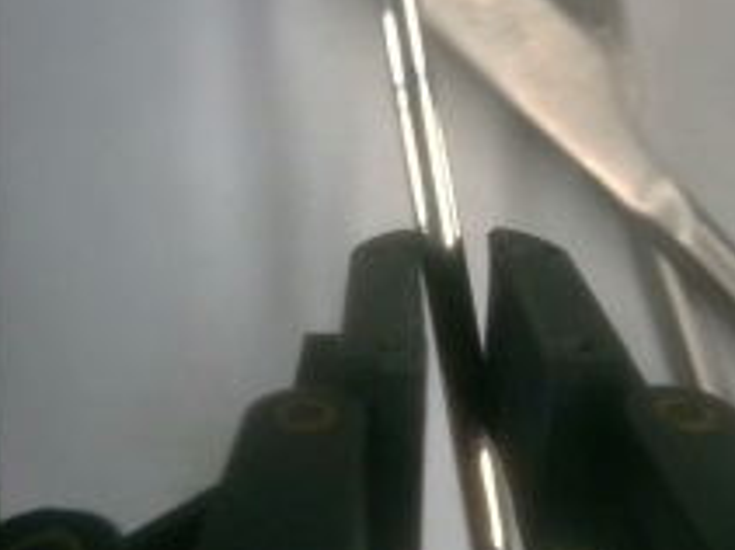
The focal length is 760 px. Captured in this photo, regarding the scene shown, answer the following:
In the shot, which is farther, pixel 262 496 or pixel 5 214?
pixel 5 214

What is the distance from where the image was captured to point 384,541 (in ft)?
0.246

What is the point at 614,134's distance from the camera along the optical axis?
0.150m

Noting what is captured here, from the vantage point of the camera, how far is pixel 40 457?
16.4 centimetres

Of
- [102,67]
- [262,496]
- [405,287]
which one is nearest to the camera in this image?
[262,496]

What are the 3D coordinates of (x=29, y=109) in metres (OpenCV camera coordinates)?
(-0.069, -0.034, 0.155)

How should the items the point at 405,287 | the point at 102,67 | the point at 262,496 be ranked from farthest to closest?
the point at 102,67, the point at 405,287, the point at 262,496

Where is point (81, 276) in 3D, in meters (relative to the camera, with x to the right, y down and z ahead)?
(-0.060, 0.000, 0.160)

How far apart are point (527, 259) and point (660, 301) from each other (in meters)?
0.092

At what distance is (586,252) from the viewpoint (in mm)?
167

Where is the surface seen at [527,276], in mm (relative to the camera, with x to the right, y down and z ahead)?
(18, 0, 86)

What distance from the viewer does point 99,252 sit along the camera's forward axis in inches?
6.29

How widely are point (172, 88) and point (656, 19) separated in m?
0.105

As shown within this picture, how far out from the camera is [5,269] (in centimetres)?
15.9

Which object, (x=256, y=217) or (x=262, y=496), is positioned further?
(x=256, y=217)

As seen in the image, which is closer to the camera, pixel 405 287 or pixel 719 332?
pixel 405 287

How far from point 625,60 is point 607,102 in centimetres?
2.0

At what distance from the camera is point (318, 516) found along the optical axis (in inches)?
2.24

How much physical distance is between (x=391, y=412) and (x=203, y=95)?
10.6 cm

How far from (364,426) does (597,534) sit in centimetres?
2.5

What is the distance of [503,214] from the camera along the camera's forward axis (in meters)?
0.165

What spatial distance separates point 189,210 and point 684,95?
0.363 feet

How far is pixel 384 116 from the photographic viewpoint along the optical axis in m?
0.160
